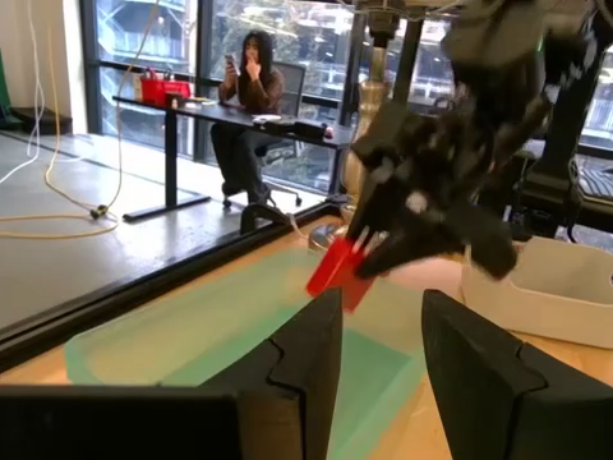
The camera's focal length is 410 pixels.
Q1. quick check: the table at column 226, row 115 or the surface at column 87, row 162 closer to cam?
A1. the table at column 226, row 115

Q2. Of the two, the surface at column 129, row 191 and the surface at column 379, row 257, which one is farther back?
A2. the surface at column 129, row 191

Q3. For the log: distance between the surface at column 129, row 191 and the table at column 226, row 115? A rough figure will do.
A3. ~1.4 m

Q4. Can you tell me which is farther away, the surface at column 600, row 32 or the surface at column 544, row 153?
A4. the surface at column 544, row 153

